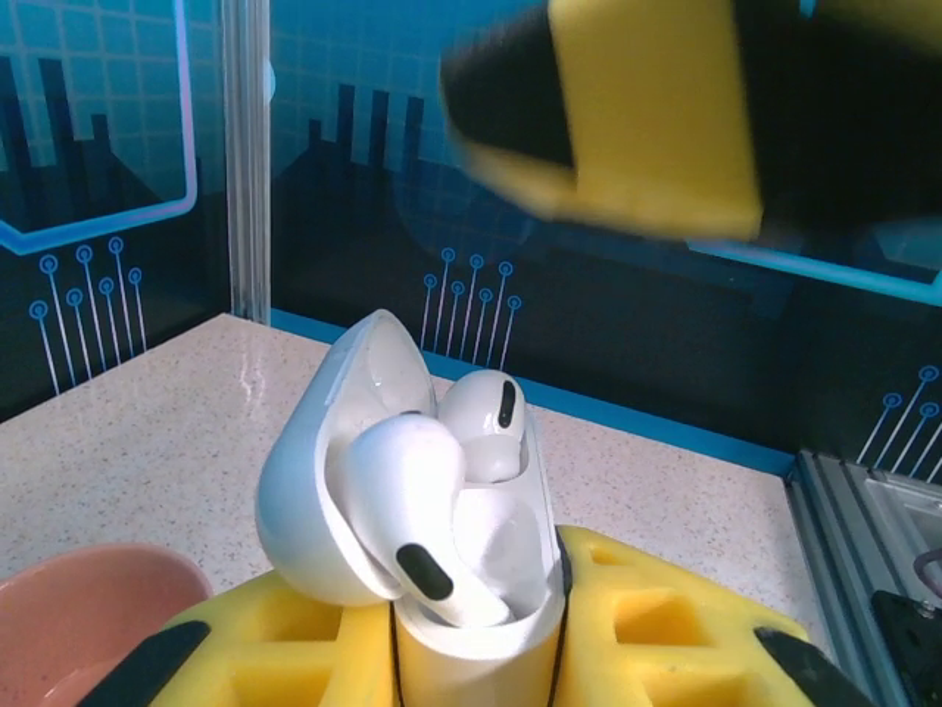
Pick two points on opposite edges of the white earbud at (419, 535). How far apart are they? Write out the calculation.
Real span ~ 2.3 cm
Edges: (385, 420), (445, 621)
Apparent span = sqrt((445 - 385)**2 + (621 - 420)**2) = 210 px
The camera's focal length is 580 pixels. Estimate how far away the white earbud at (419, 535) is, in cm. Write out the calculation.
Distance = focal length * real span / apparent span = 580 * 2.3 / 210 = 6.4 cm
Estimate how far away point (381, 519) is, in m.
0.059
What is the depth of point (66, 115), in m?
0.502
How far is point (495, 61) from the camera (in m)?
0.086
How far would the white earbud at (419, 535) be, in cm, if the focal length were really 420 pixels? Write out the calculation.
Distance = focal length * real span / apparent span = 420 * 2.3 / 210 = 4.6 cm
